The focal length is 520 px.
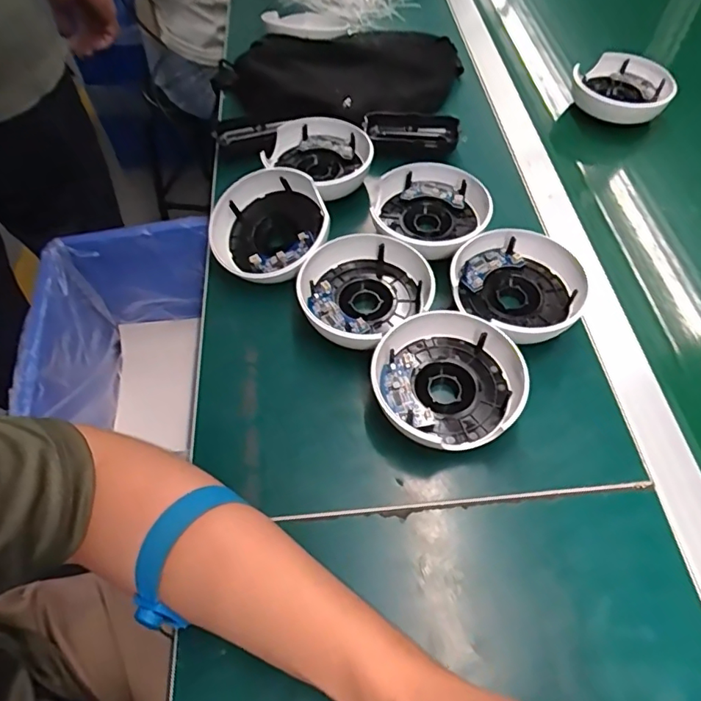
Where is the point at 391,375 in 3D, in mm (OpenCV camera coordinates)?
(33, 20, 418)

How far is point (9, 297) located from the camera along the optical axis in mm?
785

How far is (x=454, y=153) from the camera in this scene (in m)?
0.592

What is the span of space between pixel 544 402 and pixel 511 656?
0.190 meters

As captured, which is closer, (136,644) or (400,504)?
(400,504)

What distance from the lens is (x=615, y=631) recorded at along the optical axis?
0.334 meters

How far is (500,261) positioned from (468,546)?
0.845ft

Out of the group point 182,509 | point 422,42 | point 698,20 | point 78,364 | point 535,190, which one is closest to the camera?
point 182,509

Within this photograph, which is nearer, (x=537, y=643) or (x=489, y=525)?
(x=537, y=643)

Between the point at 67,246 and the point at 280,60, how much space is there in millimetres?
407

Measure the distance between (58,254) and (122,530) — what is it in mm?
554

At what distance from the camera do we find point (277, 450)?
410 mm

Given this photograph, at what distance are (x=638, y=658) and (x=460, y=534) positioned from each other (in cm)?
12.7

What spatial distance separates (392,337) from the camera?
426mm

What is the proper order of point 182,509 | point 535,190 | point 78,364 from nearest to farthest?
point 182,509, point 535,190, point 78,364

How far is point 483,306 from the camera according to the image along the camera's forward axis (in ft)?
1.528

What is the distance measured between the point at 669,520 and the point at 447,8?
79.3cm

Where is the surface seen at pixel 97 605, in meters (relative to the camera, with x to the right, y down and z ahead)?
(-0.245, 0.247, 0.500)

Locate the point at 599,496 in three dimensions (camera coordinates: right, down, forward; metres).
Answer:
(0.185, 0.108, 0.385)

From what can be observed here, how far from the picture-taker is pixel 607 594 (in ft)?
1.135

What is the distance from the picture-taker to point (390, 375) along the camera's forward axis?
1.367ft

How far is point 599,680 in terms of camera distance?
12.62 inches

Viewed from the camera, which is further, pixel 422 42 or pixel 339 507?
pixel 422 42
